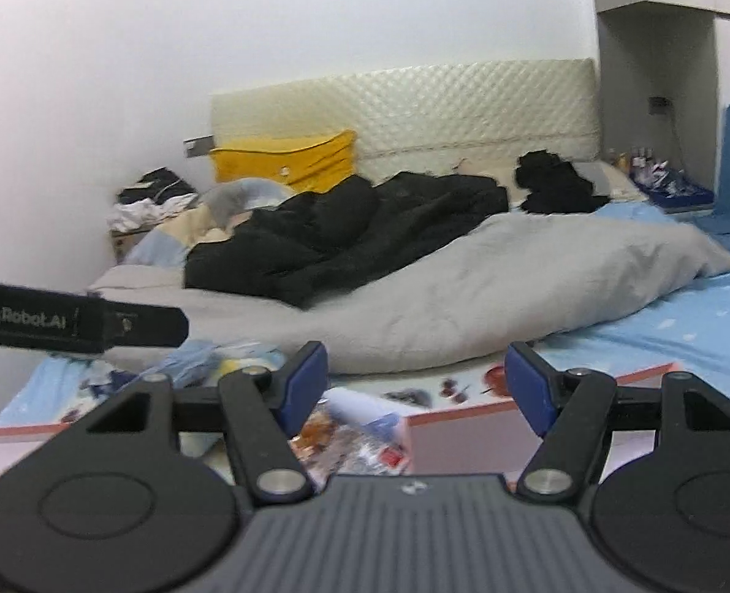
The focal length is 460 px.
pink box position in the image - (458, 436)
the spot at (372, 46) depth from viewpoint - 6.0 ft
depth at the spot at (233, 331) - 2.6 ft
